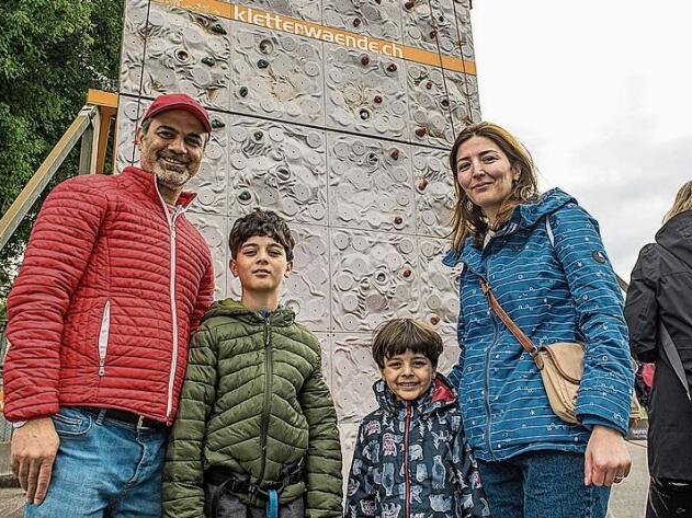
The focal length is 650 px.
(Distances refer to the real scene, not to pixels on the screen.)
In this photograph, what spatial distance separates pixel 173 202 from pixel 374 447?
0.99 metres

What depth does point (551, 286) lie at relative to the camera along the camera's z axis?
1.66 meters

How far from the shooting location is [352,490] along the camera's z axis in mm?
2052

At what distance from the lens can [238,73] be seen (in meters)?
3.64

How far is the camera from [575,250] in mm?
1624

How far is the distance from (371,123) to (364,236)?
2.39 ft

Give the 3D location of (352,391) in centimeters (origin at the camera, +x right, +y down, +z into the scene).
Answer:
(3, 71, 349)

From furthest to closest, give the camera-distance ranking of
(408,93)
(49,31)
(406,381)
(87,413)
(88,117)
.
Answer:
(49,31), (408,93), (88,117), (406,381), (87,413)

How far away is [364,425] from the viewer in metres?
2.12

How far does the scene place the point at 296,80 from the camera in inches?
150

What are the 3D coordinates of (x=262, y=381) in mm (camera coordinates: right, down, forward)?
(-232, 342, 1801)

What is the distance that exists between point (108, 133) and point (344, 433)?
2091mm

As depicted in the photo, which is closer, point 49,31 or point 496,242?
point 496,242

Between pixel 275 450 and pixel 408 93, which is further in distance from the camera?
pixel 408 93

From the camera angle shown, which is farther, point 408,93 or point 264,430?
point 408,93

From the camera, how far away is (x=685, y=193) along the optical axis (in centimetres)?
229

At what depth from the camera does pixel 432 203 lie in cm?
403

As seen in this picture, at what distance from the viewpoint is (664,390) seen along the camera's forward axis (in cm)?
194

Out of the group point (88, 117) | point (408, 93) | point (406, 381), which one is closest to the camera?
point (406, 381)

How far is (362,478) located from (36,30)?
8.37 meters

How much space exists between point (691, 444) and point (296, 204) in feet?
7.62

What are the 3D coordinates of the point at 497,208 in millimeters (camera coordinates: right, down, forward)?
(429, -143, 1857)

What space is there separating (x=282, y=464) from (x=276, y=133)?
2.30 m
